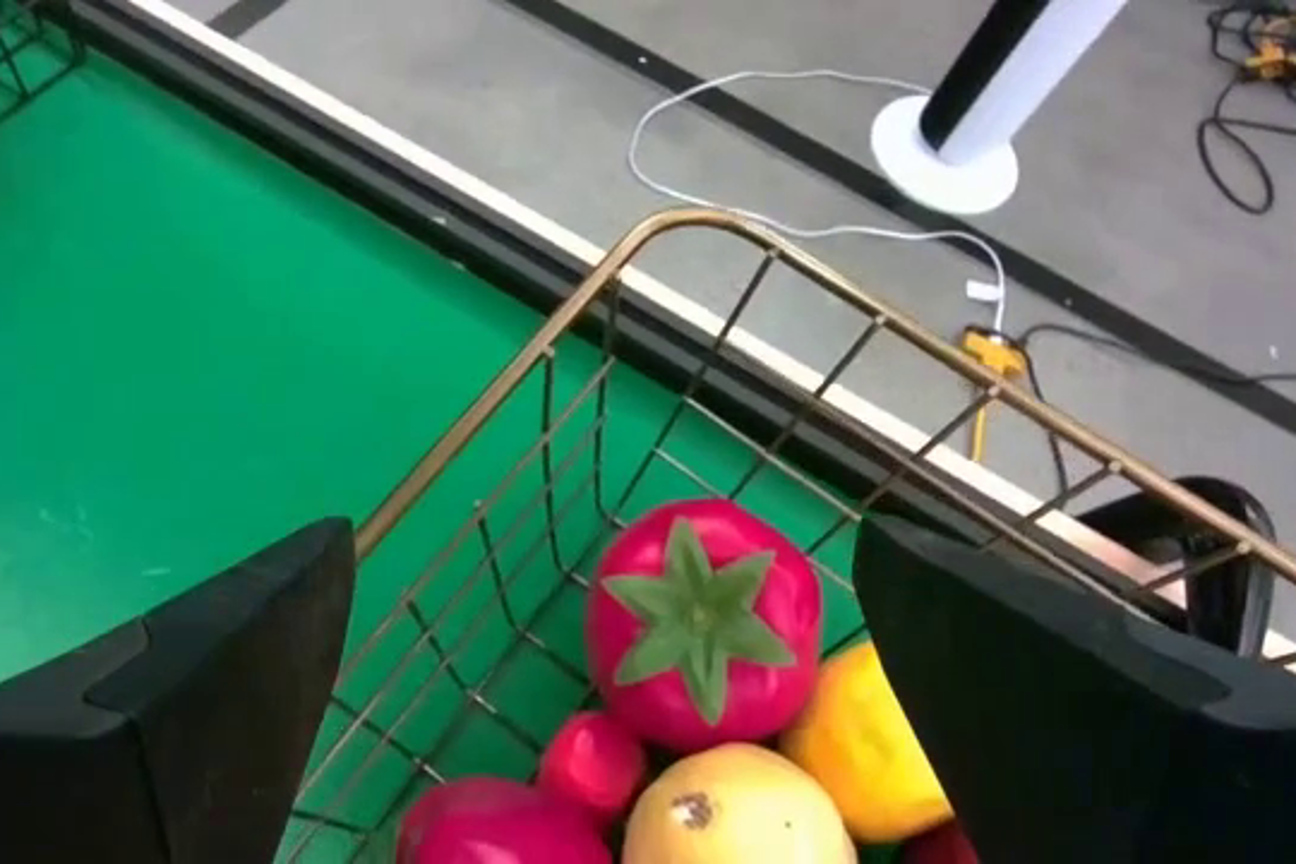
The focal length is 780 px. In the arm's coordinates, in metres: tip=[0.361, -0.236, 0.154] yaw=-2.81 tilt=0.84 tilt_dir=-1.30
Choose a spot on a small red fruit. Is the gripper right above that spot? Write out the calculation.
Small red fruit: pixel (594, 757)
Spot straight below the gripper: (556, 710)
Offset right in the picture ≈ 0.009 m
Offset up in the picture ≈ -0.016 m
Picture right, in the arm's axes = (cos(yaw), sin(yaw)) = (cos(-2.81), sin(-2.81)) = (-0.946, -0.326)
Picture up, in the arm's axes = (-sin(yaw), cos(yaw)) = (0.326, -0.946)
Move = offset right × picture right + offset up × picture up = 0.009 × (-0.946, -0.326) + (-0.016) × (0.326, -0.946) = (-0.014, 0.012) m
New position = tip + move = (0.361, -0.236) + (-0.014, 0.012) = (0.347, -0.224) m
Length of the move = √((-0.014)² + 0.012²) = 0.018 m
Lined up (within 0.02 m)? 0.018 < 0.02, so yes
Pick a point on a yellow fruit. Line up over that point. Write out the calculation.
Yellow fruit: pixel (733, 807)
Spot straight below the gripper: (556, 710)
Offset right in the picture ≈ 0.036 m
Offset up in the picture ≈ -0.029 m
Picture right, in the arm's axes = (cos(yaw), sin(yaw)) = (cos(-2.81), sin(-2.81)) = (-0.946, -0.326)
Picture up, in the arm's axes = (-sin(yaw), cos(yaw)) = (0.326, -0.946)
Move = offset right × picture right + offset up × picture up = 0.036 × (-0.946, -0.326) + (-0.029) × (0.326, -0.946) = (-0.044, 0.016) m
New position = tip + move = (0.361, -0.236) + (-0.044, 0.016) = (0.317, -0.220) m
Length of the move = √((-0.044)² + 0.016²) = 0.047 m
Lined up before moving (within 0.02 m)? 0.047 ≥ 0.02, so no
